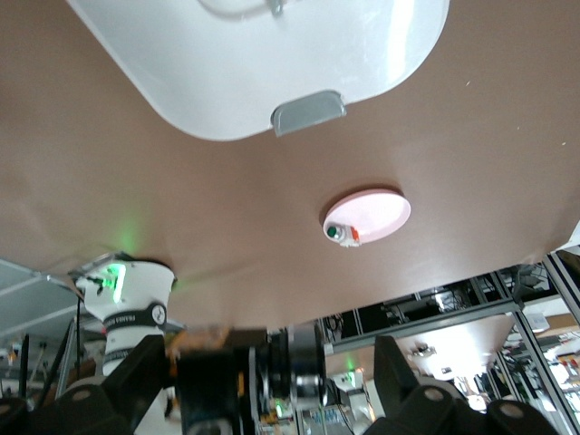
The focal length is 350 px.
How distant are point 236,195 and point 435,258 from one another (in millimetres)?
656

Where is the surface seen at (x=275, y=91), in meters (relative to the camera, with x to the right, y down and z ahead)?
(-0.014, -0.104, 0.279)

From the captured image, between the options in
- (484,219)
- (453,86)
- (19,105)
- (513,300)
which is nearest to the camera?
(19,105)

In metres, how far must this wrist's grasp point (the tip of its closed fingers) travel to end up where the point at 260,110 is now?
0.203

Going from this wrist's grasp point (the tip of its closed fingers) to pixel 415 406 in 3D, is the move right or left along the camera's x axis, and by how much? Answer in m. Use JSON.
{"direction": "right", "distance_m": 0.045}

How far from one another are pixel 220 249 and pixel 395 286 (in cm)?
64.4

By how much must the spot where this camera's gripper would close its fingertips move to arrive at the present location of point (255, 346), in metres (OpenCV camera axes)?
(-0.004, -0.013, -0.027)

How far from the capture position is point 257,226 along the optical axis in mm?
730

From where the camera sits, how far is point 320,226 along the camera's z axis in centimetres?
76.6

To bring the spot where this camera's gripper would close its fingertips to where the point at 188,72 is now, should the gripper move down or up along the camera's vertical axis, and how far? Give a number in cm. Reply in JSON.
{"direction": "up", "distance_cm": 17.1}

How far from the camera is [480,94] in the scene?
0.516 metres

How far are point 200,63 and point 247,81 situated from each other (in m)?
0.037

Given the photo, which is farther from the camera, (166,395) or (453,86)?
(453,86)

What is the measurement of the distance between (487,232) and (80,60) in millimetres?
938

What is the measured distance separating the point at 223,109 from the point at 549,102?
0.542m

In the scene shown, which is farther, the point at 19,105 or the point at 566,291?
the point at 566,291

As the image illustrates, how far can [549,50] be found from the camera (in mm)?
469

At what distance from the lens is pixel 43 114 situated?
43.9cm

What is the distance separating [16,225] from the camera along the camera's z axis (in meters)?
0.615

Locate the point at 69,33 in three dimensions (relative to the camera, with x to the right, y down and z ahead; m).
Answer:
(-0.234, -0.197, 0.364)

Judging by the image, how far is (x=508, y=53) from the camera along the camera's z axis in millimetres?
464

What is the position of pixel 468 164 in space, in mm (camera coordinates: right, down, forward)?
(329, -107, 655)

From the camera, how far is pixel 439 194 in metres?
0.729

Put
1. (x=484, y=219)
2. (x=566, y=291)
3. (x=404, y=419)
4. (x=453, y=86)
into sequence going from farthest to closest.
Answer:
(x=566, y=291) > (x=484, y=219) > (x=453, y=86) > (x=404, y=419)

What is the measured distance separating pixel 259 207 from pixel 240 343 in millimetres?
544

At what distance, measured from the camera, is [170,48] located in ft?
0.781

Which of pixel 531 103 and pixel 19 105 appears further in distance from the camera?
pixel 531 103
